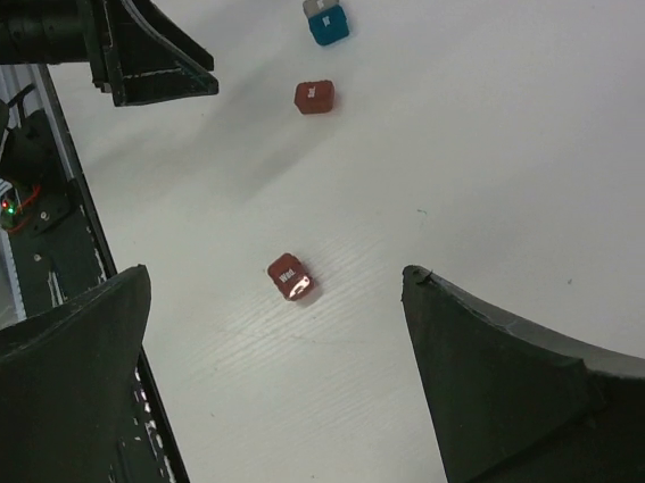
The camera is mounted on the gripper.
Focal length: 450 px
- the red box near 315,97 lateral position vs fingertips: 0.039 m right
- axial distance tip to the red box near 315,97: 0.305 m
